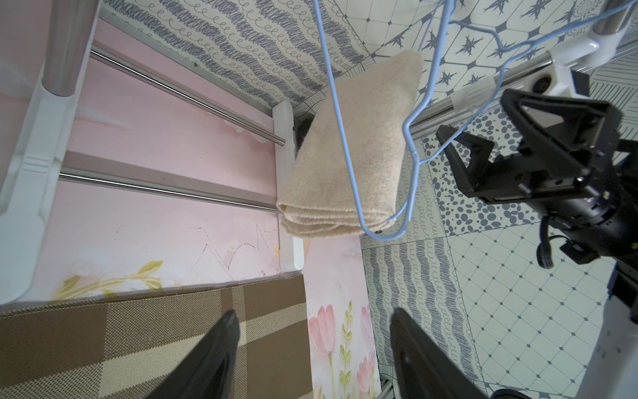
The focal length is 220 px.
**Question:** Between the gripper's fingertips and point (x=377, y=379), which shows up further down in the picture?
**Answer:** point (x=377, y=379)

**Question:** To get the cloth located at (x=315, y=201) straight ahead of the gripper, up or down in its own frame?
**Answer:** down

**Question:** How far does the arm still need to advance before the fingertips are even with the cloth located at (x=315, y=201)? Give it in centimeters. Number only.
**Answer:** 19.2

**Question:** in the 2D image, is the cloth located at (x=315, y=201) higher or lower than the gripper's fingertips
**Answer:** higher

